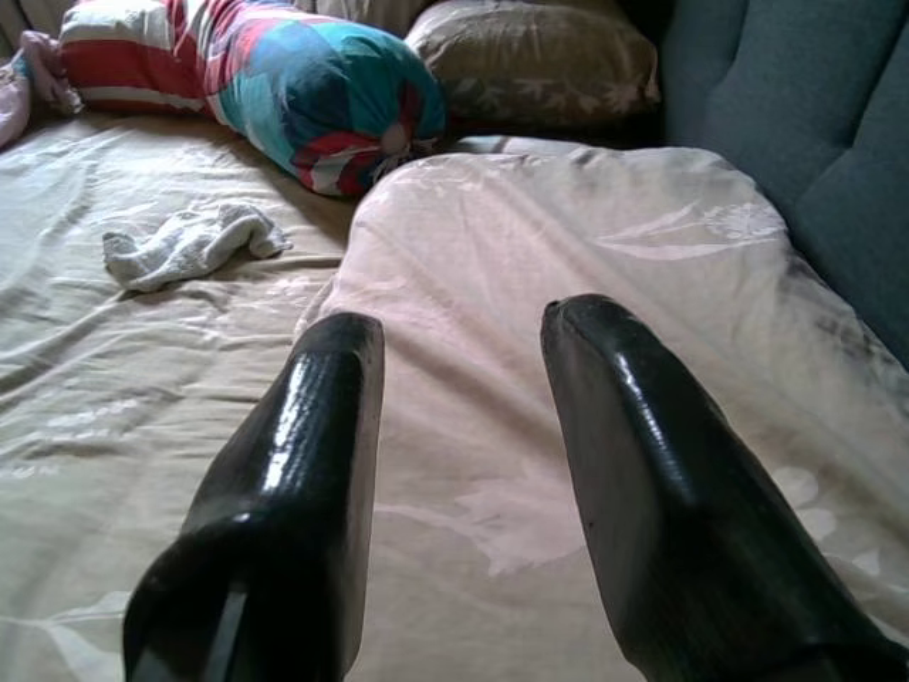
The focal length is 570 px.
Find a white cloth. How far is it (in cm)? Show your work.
Pixel: (193, 243)
Edges: (107, 268), (272, 220)
Size in the image = √((272 - 107)² + (268 - 220)²) = 172 px
Real size ≈ 18.0 cm
Distance = focal length × real size / size in the image = 570 × 18.0 / 172 = 59.7 cm
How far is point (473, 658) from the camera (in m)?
0.187
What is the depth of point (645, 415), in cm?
6.5
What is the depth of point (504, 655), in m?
0.188
